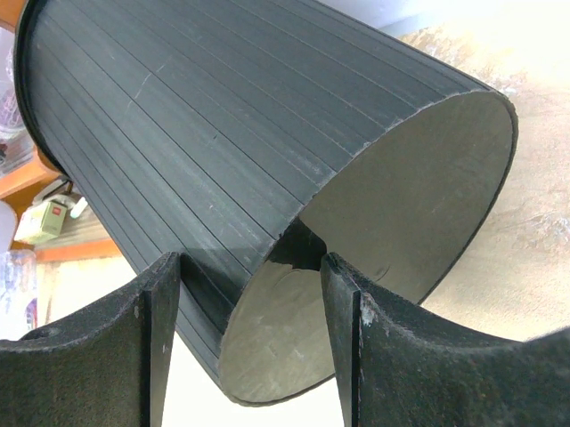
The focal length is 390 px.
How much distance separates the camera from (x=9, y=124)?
42.8cm

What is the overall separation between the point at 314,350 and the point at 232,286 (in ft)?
0.256

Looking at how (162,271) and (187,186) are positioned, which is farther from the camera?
(187,186)

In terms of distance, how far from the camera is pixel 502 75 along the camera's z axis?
0.282m

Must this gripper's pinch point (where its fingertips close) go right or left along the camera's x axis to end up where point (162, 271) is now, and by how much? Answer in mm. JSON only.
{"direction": "left", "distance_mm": 26}

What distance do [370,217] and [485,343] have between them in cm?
8.5

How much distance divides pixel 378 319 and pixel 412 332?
0.011m

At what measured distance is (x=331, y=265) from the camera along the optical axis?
0.131 m

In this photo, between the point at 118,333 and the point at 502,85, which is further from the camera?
the point at 502,85

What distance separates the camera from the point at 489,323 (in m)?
0.238

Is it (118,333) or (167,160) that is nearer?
(118,333)

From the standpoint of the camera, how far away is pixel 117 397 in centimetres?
7.3

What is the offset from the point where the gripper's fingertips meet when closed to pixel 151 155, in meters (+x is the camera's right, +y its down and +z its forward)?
(-0.042, -0.042, 0.004)

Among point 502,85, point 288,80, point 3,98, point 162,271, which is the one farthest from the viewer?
point 3,98

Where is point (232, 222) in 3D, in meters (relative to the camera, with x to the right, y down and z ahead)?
(-0.018, 0.003, 0.127)

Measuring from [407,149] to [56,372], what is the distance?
117 mm

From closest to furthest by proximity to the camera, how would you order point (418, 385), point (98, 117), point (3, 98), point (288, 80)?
point (418, 385)
point (288, 80)
point (98, 117)
point (3, 98)

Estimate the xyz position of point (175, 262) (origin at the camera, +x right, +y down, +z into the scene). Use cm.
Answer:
(-3.8, 1.7, 12.9)

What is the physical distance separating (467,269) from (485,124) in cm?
13.5

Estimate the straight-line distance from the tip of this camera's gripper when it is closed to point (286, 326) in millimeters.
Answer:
32

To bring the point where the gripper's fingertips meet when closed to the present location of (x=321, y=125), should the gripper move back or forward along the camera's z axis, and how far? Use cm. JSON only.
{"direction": "back", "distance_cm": 2.3}

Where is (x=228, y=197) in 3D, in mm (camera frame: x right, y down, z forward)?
(-19, -6, 130)

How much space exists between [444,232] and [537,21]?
0.626ft

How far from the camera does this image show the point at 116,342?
0.074 m

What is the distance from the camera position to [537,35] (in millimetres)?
276

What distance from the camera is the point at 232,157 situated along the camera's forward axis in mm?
133

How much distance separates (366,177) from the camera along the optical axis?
12.9 centimetres
